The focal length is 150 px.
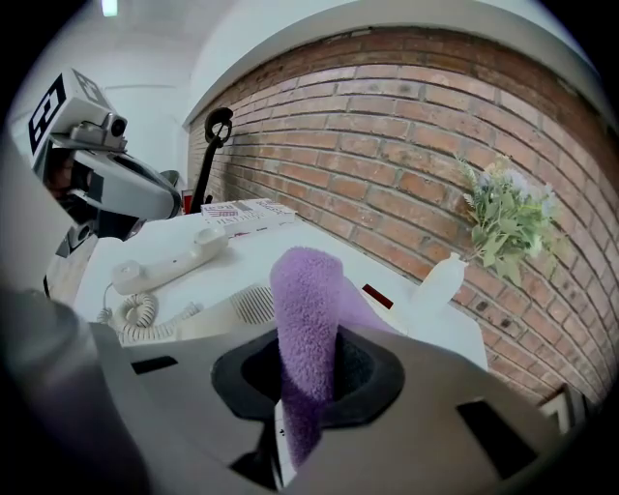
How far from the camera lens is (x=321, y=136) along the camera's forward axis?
0.388 m

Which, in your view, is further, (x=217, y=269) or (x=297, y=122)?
(x=297, y=122)

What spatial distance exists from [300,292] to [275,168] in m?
0.604

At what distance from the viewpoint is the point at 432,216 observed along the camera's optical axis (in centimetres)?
27.1

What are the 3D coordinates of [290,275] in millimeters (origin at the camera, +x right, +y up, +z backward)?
(-11, -15, -75)

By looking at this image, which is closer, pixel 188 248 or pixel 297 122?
pixel 188 248

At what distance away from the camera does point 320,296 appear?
71 mm

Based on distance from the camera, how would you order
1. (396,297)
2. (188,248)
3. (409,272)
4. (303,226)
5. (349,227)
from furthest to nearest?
(303,226) → (349,227) → (409,272) → (396,297) → (188,248)

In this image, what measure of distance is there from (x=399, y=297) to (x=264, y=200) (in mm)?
520

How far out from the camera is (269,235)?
1.227 ft

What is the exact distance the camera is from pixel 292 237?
0.392 m

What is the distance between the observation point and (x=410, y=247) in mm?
320

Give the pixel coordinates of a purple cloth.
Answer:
(306,329)

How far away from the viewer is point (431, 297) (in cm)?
21.6

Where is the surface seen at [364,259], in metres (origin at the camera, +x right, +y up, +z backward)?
(0.141, -0.033, -0.377)

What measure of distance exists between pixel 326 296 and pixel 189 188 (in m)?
2.969

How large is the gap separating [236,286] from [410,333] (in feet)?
0.962

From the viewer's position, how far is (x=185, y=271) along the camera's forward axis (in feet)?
0.627
